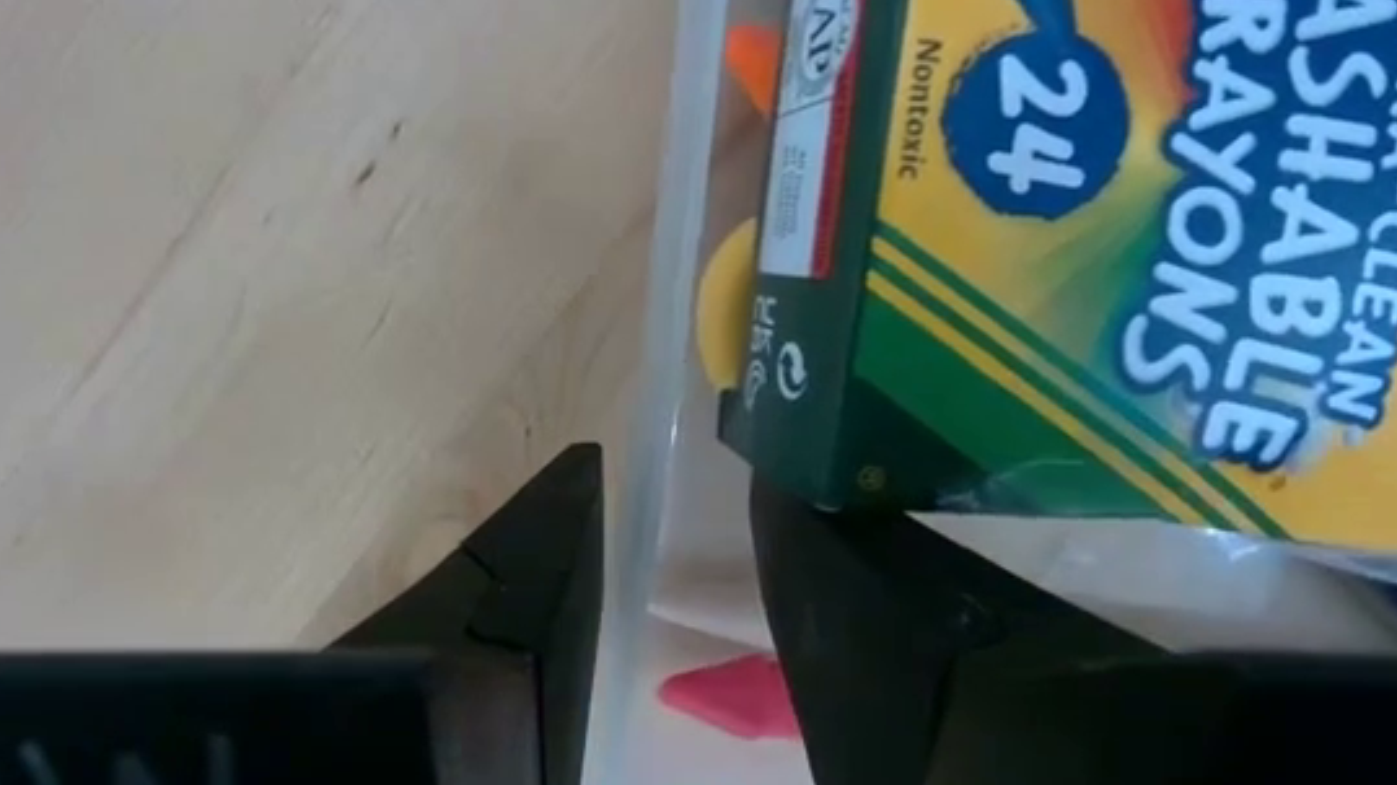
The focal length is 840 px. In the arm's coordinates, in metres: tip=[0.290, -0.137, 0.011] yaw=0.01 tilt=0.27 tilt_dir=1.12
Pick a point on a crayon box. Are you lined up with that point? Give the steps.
Crayon box: pixel (1074, 174)
Going straight down, the gripper lands at: (640, 452)
Error right in the picture ≈ 0.028 m
Error up in the picture ≈ 0.038 m
Picture right, in the arm's axes = (cos(yaw), sin(yaw)) = (cos(0.01), sin(0.01)) = (1.000, 0.010)
Picture up, in the arm's axes = (-sin(yaw), cos(yaw)) = (-0.010, 1.000)
Move = error right · picture right + error up · picture up = 0.028 · (1.000, 0.010) + 0.038 · (-0.010, 1.000) = (0.028, 0.038) m
Target = tip + move = (0.290, -0.137) + (0.028, 0.038) = (0.318, -0.099) m
Length of the move = √(0.028² + 0.038²) = 0.047 m
Lined up (within 0.02 m)? 0.047 ≥ 0.02, so no
